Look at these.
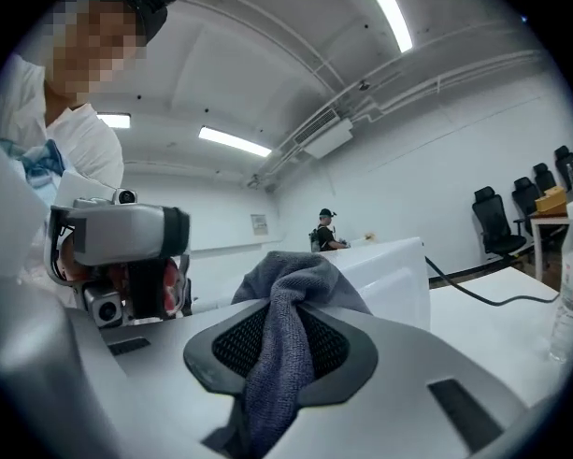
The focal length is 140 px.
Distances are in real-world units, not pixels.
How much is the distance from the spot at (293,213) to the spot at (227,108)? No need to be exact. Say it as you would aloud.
two hundred seventy centimetres
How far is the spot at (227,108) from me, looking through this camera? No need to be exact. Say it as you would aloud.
one hundred seventy-nine centimetres
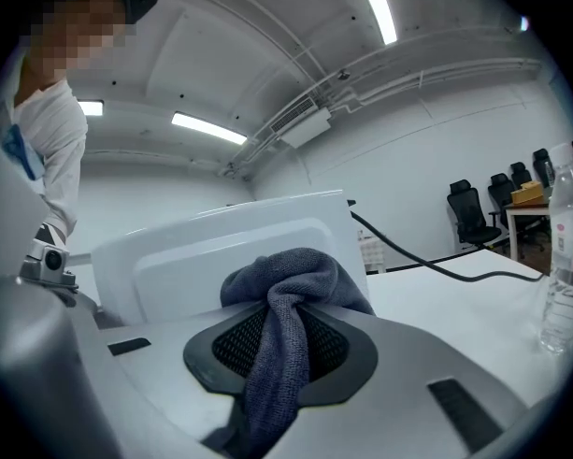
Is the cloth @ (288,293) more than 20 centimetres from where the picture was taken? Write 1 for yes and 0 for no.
0
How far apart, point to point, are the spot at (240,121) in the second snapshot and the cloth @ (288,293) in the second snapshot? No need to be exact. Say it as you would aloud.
three hundred twenty-three centimetres
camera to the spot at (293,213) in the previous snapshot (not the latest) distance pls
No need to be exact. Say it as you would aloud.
three hundred sixty-eight centimetres
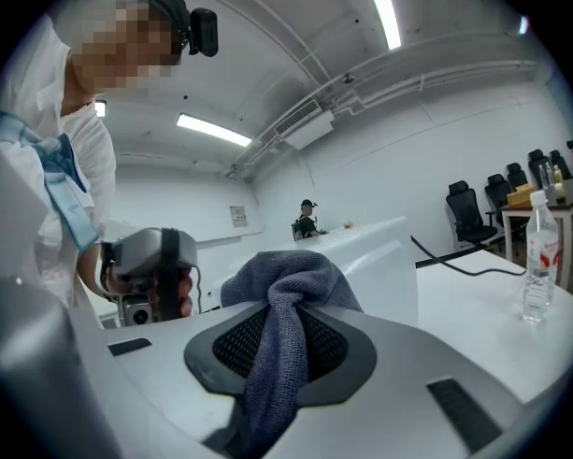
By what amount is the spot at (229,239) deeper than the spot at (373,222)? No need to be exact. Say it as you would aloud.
eighty-five centimetres
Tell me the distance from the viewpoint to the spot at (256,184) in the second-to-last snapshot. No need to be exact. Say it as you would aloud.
three hundred eighty-seven centimetres
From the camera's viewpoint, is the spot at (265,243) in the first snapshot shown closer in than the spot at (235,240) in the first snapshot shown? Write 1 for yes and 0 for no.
0
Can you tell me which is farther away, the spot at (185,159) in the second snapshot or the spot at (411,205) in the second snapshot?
the spot at (185,159) in the second snapshot
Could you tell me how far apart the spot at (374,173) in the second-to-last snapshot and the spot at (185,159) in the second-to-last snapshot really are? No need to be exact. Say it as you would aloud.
three hundred fifty-four centimetres
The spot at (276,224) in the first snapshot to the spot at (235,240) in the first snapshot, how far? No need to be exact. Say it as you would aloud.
one hundred thirty-one centimetres
